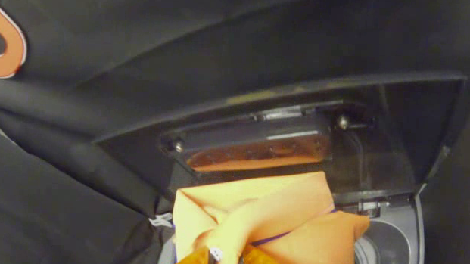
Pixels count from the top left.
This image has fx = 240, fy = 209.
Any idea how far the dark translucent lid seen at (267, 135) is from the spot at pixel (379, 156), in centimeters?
11.2 centimeters or so.
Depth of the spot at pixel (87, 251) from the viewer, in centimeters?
It's roughly 80.1 centimeters from the lens.
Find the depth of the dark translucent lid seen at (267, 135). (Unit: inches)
7.3 inches, roughly.
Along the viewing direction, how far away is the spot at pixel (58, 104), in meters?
Looks like 0.548 meters.
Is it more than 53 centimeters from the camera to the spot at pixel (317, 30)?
no
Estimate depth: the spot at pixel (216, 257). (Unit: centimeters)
The depth is 12.1 centimeters.
